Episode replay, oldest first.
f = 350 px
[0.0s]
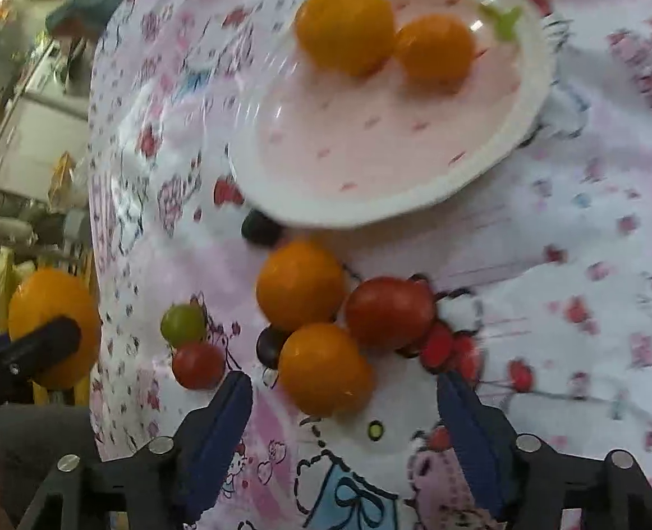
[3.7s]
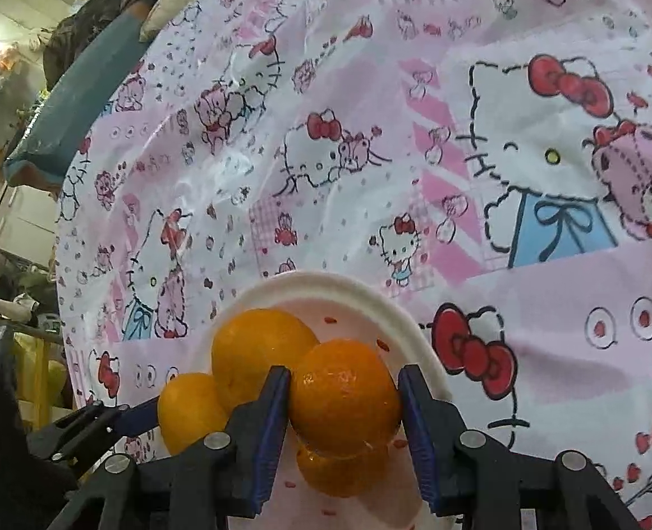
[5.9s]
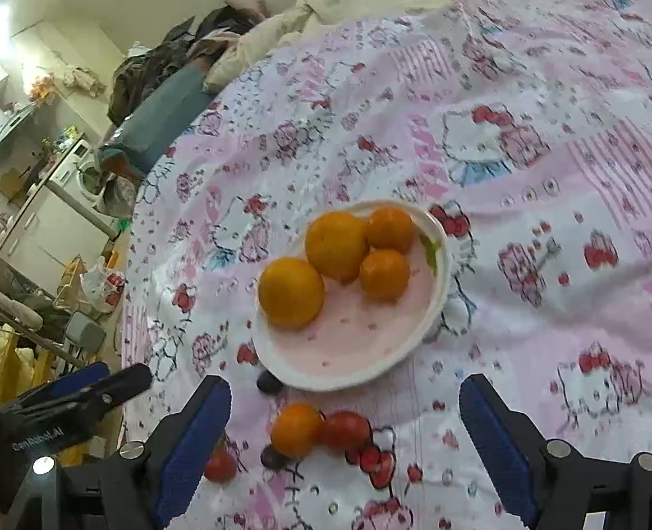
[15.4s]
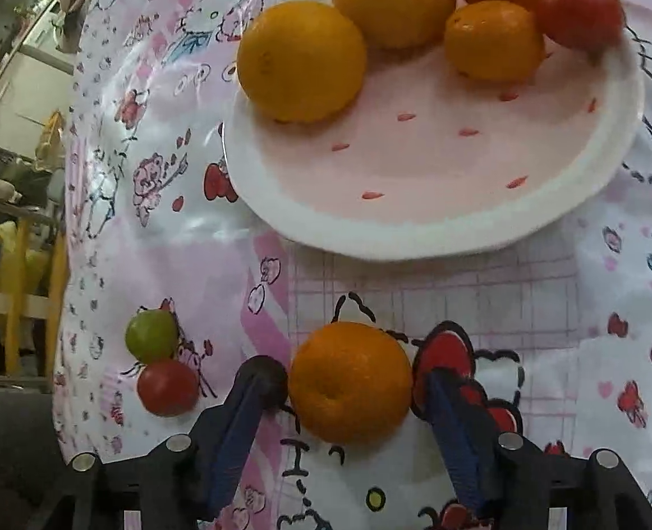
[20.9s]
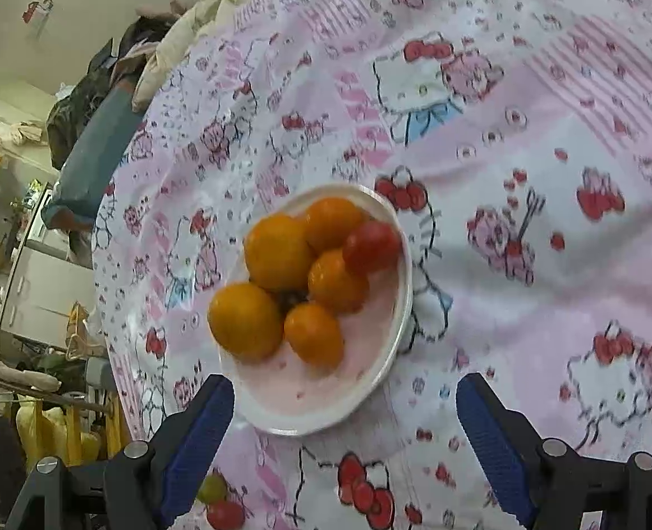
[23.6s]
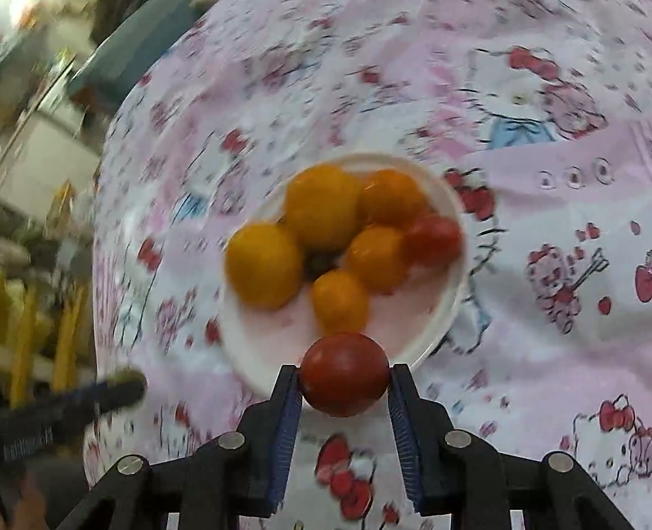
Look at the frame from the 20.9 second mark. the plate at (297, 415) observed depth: 0.223 m
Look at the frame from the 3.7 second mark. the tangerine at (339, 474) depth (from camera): 0.131 m
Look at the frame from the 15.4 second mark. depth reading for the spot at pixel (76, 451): 0.196 m
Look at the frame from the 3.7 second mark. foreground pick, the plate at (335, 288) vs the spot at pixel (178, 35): The plate at (335, 288)
